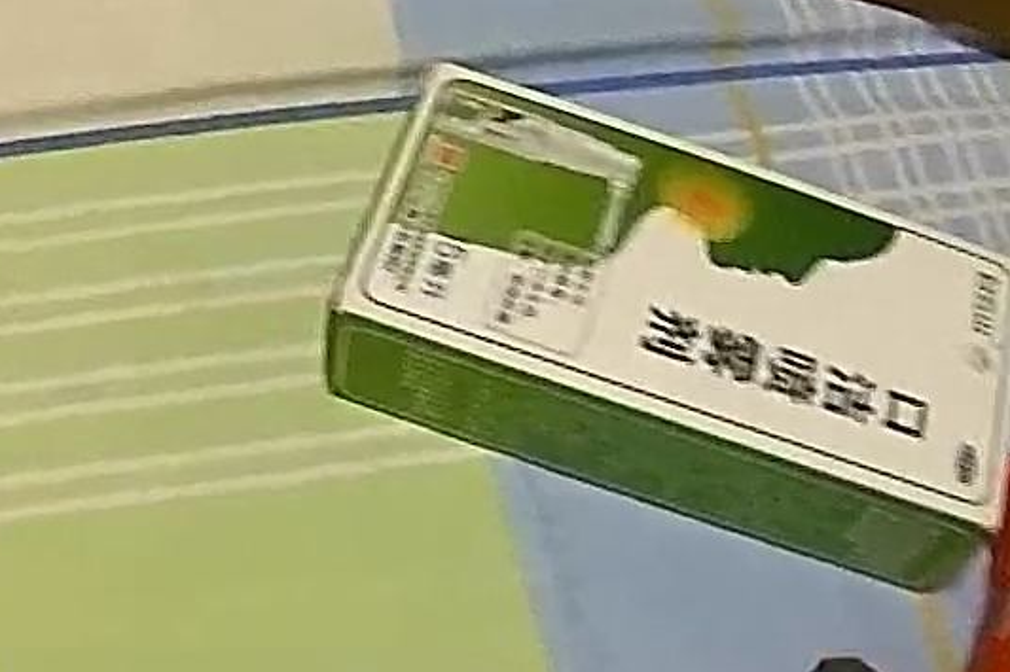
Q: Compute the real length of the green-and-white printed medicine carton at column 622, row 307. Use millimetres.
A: 113 mm.
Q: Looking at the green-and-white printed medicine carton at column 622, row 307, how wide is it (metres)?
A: 0.061 m.
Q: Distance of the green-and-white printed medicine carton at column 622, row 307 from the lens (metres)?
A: 0.226 m.
